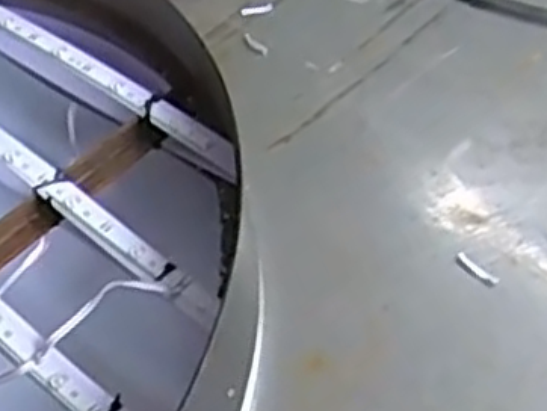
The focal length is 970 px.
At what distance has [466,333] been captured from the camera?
33.97 inches

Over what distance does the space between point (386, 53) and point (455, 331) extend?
0.404 metres

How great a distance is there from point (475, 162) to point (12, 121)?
0.500 m

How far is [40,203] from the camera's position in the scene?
87.7 centimetres

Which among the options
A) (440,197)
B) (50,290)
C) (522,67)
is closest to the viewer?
(50,290)

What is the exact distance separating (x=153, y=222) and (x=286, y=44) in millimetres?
337

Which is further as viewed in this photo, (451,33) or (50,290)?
(451,33)

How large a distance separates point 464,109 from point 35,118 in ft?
1.537

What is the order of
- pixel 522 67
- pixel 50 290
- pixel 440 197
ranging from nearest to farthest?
1. pixel 50 290
2. pixel 440 197
3. pixel 522 67

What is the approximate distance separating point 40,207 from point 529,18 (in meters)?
0.629

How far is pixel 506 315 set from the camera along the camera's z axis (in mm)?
877

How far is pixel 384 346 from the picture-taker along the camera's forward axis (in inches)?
34.03

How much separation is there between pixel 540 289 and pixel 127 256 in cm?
37.9

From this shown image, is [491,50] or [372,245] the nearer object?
[372,245]

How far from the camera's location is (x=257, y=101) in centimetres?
107.9

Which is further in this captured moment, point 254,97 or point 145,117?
point 254,97

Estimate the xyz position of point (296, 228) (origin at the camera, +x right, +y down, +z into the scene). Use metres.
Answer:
(0.023, 0.023, 0.951)

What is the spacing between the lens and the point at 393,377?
84.3 centimetres

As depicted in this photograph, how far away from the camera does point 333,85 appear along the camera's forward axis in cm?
110.4

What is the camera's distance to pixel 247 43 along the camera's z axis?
116.1 centimetres

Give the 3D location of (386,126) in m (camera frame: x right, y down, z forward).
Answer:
(0.124, -0.087, 1.061)

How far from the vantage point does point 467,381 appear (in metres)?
0.829

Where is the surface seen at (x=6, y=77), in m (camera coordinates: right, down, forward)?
(-0.282, -0.136, 1.048)
